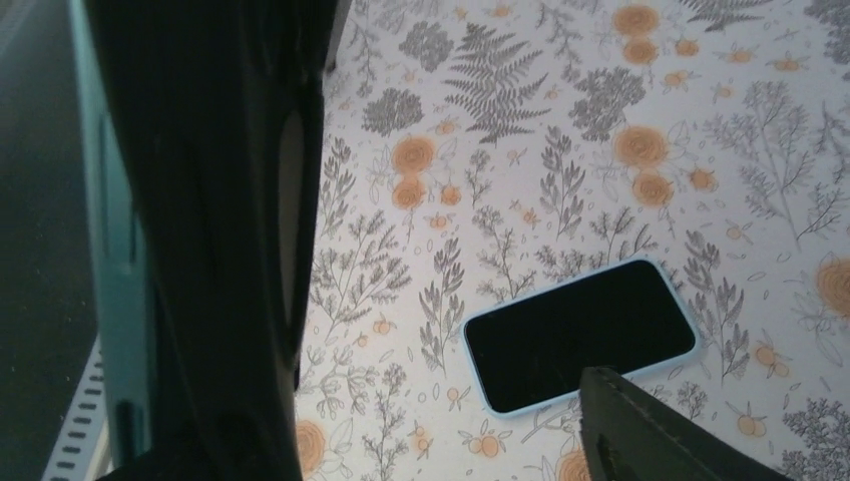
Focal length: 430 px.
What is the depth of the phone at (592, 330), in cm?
29.4
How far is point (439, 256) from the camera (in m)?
0.355
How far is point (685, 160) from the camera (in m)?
0.344
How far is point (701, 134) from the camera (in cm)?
35.0
